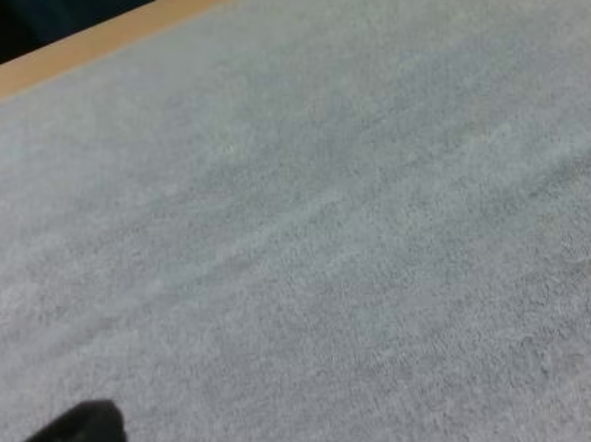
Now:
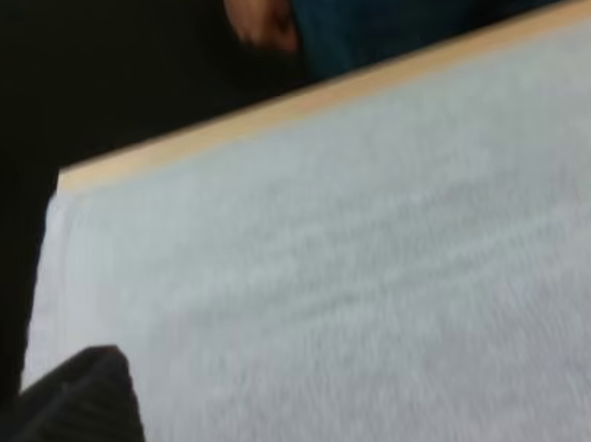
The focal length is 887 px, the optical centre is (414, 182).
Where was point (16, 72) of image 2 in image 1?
out of view
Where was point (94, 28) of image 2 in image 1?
out of view
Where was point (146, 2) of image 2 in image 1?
out of view
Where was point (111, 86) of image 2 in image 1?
out of view
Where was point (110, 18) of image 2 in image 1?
out of view
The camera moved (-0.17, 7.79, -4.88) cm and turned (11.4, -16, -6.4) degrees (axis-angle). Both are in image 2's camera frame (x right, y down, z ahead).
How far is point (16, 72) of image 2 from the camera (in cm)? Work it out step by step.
In image 1: out of view, so can't triangulate
Depth by eye ≈ 111.9 cm
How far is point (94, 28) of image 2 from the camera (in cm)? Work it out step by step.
In image 1: out of view, so can't triangulate
Depth by eye ≈ 110.8 cm
